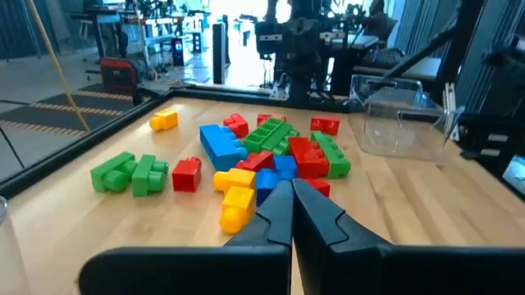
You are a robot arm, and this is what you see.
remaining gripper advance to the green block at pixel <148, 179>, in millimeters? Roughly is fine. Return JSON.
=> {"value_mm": 233}
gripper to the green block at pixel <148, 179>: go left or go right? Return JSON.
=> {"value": "left"}
